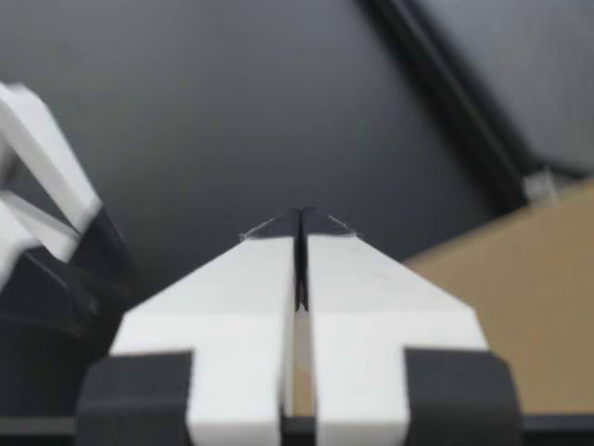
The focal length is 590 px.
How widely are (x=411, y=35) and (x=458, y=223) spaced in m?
0.106

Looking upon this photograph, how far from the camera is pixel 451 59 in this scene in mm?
314

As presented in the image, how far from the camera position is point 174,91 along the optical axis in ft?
1.168

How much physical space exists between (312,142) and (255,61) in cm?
6.1

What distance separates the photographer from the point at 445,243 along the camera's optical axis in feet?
1.048

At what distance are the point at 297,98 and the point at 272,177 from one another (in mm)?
48

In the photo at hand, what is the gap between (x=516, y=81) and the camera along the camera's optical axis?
0.302 meters

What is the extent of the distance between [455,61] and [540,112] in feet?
0.169

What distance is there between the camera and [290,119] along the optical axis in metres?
0.341

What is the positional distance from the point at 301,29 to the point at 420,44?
0.076 meters

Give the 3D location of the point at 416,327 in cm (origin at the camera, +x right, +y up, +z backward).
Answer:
(1.3, -1.0, -6.4)

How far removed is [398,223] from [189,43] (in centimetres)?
17.1

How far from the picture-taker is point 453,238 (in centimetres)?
32.1

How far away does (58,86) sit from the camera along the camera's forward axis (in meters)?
0.354

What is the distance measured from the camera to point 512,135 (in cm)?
30.8

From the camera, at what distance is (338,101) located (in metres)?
0.342

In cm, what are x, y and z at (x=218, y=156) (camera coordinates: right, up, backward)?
(-4.4, 4.4, -34.3)

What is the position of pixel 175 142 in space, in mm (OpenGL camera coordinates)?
(-69, 52, -346)
